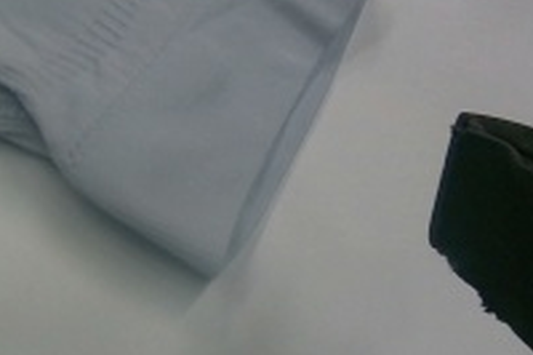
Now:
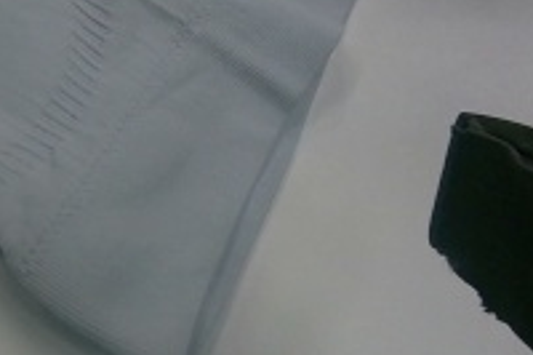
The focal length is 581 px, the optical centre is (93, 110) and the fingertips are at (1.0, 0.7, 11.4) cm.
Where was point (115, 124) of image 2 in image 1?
[157, 43]
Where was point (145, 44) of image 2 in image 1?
out of view
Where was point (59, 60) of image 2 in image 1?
out of view
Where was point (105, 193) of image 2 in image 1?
[147, 101]
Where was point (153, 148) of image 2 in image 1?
[193, 67]
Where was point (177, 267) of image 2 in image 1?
[217, 172]
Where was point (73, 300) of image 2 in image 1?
[117, 189]
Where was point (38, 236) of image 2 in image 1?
[84, 131]
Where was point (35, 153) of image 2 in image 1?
[80, 63]
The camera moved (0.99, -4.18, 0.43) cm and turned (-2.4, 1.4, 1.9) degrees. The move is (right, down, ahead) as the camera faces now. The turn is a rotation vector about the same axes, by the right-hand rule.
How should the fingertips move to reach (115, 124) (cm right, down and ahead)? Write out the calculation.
In image 1: (157, 43)
Lens distortion: small
With the camera's turn undone = (157, 43) rotated by (2.4, -1.4, -1.9) degrees = (140, 17)
Disparity in y = 17 - 124 = -107 px
Pixels from centre = 17 - 110 = -93 px
Depth = (focal length * move down - pixels from centre * move ahead) / disparity = (581 * (-4.18) - (-93) * 0.43) / (-107) = (-2428.58 - (-39.99)) / (-107) = -2388.59 / (-107) = 22.3 cm
Right of the camera = (x - centre x) * depth / focal length = (115 - 93) * 22.3 / 581 = 0.8 cm
Down from the camera = (y - centre y) * depth / focal length = (124 - 110) * 22.3 / 581 = 0.5 cm
From the fingertips = (right, down, depth) - fingertips = (0.8, 0.5, 22.3) - (1.0, 0.7, 11.4) = (-0.2, -0.2, 10.9) cm
Would the fingertips close on that exact spot? no
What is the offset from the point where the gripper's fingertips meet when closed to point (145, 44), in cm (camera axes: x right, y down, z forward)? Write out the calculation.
In image 1: out of view, so can't triangulate
Depth by eye: about 24.0 cm
Right of the camera = (x - centre x) * depth / focal length = (145 - 93) * 24.0 / 581 = 2.1 cm
Down from the camera = (y - centre y) * depth / focal length = (44 - 110) * 24.0 / 581 = -2.7 cm
From the fingertips = (right, down, depth) - fingertips = (2.1, -2.7, 24.0) - (1.0, 0.7, 11.4) = (1.1, -3.4, 12.6) cm
Would the fingertips close on that exact spot? no
